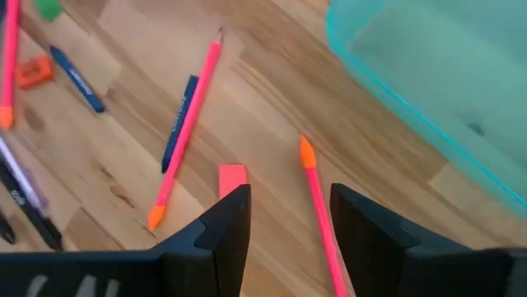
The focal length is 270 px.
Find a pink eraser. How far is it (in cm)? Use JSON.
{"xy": [233, 179], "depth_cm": 22.3}
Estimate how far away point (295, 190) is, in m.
0.21
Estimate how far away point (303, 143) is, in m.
0.21
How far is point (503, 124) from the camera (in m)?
0.17
